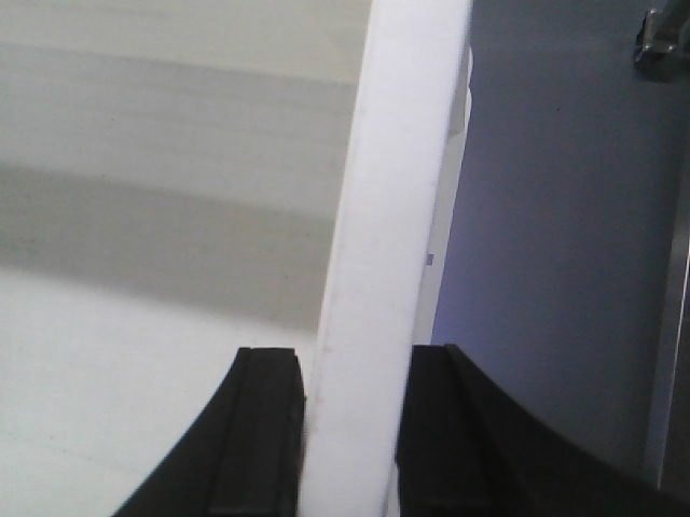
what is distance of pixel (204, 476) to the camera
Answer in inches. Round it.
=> ~3 in
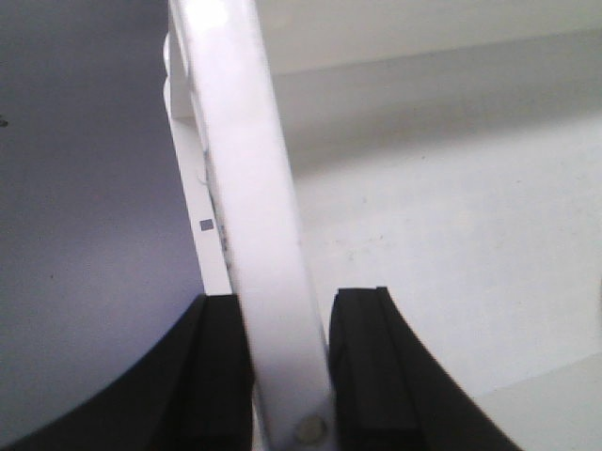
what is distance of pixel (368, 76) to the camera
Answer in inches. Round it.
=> ~14 in
